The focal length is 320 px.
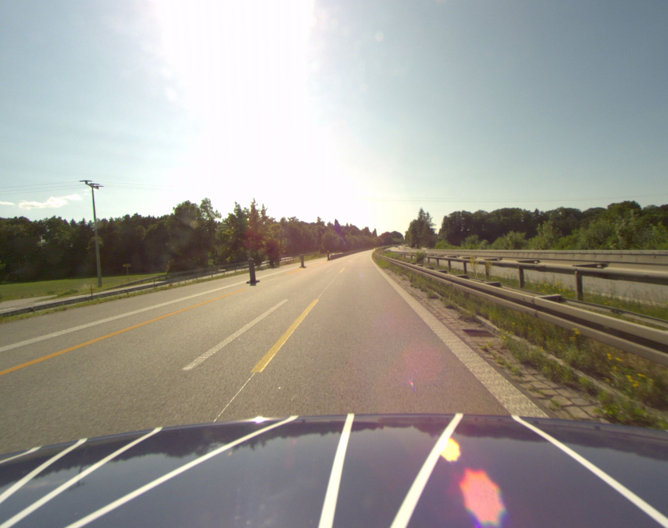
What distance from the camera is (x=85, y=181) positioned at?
1645 inches

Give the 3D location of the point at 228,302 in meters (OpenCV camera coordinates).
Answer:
(-3.51, 1.26, 11.02)

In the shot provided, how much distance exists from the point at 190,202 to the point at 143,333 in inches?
2395

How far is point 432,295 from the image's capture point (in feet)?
32.3

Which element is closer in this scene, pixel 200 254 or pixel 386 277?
pixel 386 277

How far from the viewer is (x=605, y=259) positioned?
13.8 m

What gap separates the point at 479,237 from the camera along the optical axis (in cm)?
5259

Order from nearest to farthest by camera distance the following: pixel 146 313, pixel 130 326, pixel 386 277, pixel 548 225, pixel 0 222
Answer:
pixel 130 326
pixel 146 313
pixel 0 222
pixel 386 277
pixel 548 225

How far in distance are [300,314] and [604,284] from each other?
633 centimetres

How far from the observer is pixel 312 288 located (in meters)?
14.1

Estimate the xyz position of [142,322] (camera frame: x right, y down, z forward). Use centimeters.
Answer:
(-471, 143, 824)

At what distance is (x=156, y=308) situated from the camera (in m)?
10.2

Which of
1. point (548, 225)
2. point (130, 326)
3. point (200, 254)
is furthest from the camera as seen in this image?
point (200, 254)

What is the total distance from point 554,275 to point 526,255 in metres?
17.1

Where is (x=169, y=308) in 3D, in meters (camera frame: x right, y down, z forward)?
(-5.02, 1.36, 10.15)

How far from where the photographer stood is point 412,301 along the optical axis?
33.1 feet

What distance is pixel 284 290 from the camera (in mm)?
13662

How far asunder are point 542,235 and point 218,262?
209ft

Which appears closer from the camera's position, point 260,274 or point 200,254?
point 260,274

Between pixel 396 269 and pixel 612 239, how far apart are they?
15.2m

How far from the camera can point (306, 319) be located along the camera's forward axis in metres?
7.92

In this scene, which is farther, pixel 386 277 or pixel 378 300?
pixel 386 277

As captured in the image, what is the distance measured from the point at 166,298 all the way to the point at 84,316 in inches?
131
